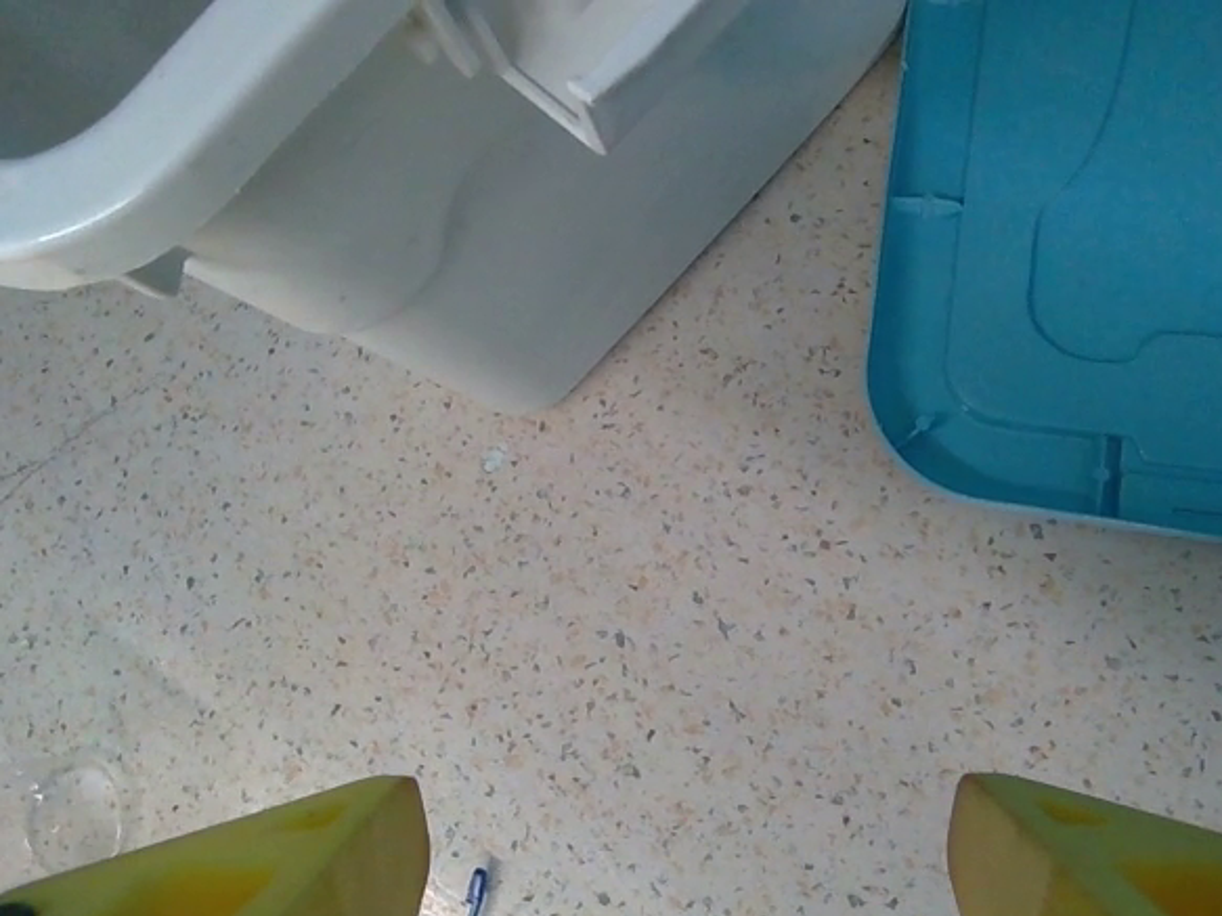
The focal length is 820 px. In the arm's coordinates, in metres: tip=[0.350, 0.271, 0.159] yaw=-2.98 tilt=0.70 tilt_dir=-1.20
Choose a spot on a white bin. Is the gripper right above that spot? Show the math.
White bin: pixel (357, 166)
Spot straight below the gripper: (778, 744)
Gap right in the picture ~ -0.049 m
Gap up in the picture ~ 0.092 m
Picture right, in the arm's axes = (cos(yaw), sin(yaw)) = (cos(-2.98), sin(-2.98)) = (-0.987, -0.161)
Picture up, in the arm's axes = (-sin(yaw), cos(yaw)) = (0.161, -0.987)
Move = gap right * picture right + gap up * picture up = -0.049 * (-0.987, -0.161) + 0.092 * (0.161, -0.987) = (0.063, -0.083) m
Target = tip + move = (0.350, 0.271) + (0.063, -0.083) = (0.413, 0.188) m
Length of the move = sqrt(0.063**2 + (-0.083)**2) = 0.104 m
Lined up (within 0.02 m)? 0.104 >= 0.02, so no
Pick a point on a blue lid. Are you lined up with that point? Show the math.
Blue lid: pixel (1105, 330)
Spot straight below the gripper: (778, 744)
Gap right in the picture ~ 0.098 m
Gap up in the picture ~ 0.113 m
Picture right, in the arm's axes = (cos(yaw), sin(yaw)) = (cos(-2.98), sin(-2.98)) = (-0.987, -0.161)
Picture up, in the arm's axes = (-sin(yaw), cos(yaw)) = (0.161, -0.987)
Move = gap right * picture right + gap up * picture up = 0.098 * (-0.987, -0.161) + 0.113 * (0.161, -0.987) = (-0.079, -0.127) m
Target = tip + move = (0.350, 0.271) + (-0.079, -0.127) = (0.271, 0.144) m
Length of the move = sqrt((-0.079)**2 + (-0.127)**2) = 0.150 m
Lined up (within 0.02 m)? 0.150 >= 0.02, so no
